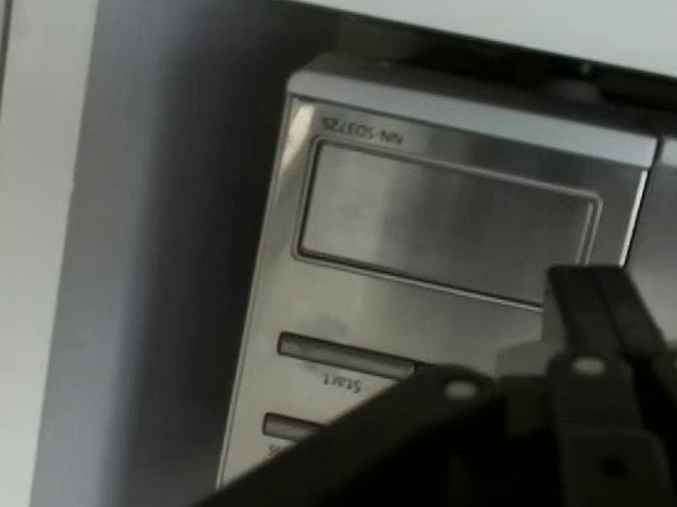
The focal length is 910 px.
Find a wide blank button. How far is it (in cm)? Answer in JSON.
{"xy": [448, 217], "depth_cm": 21.1}
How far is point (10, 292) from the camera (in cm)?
21.1
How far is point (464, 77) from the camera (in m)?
0.24
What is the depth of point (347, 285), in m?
0.21
